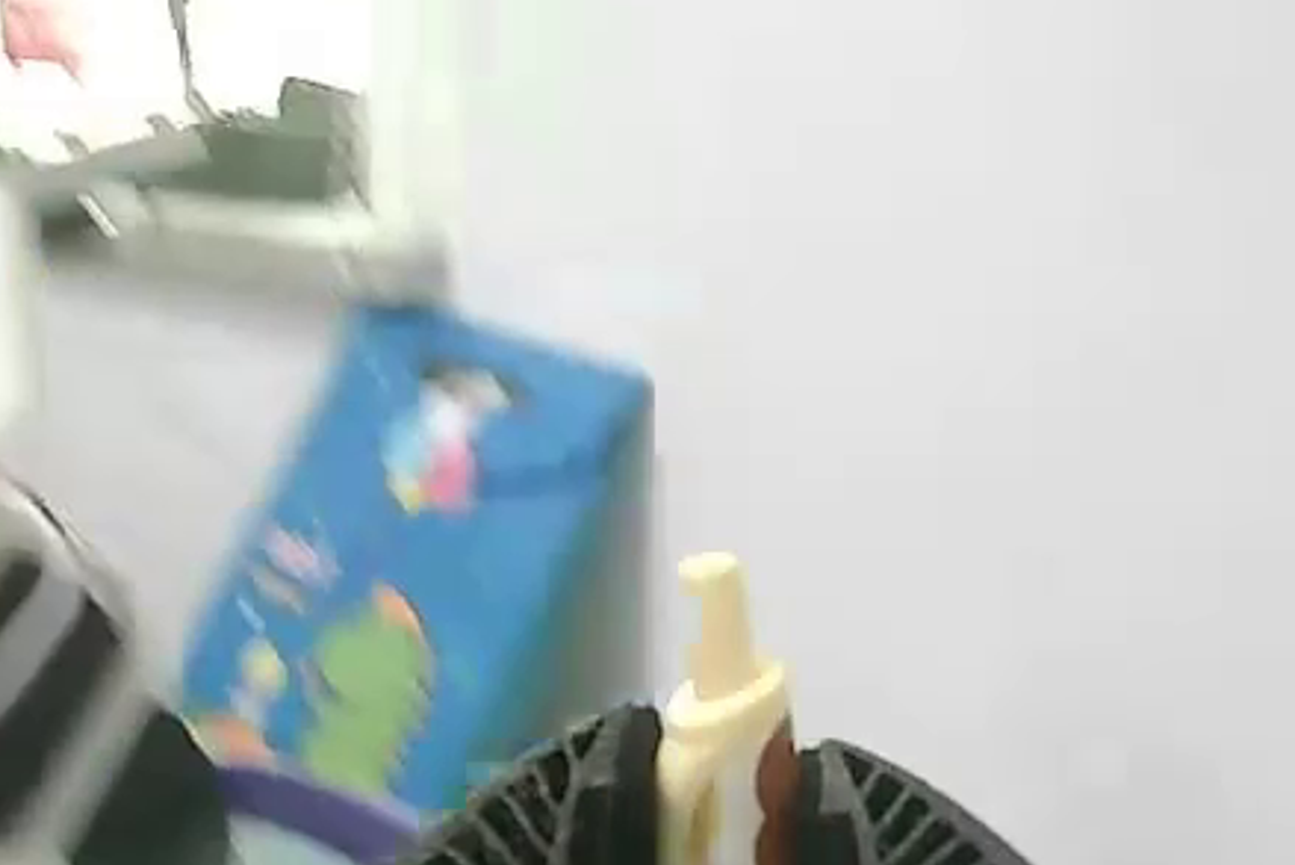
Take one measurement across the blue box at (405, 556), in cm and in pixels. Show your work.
Physical span ≈ 21.0 cm
Endpoints: (261, 511), (641, 632)
Span in the image = √((641 - 261)² + (632 - 511)²) = 399 px
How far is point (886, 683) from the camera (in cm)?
59.6
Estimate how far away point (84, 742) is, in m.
0.196
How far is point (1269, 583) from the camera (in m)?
0.497
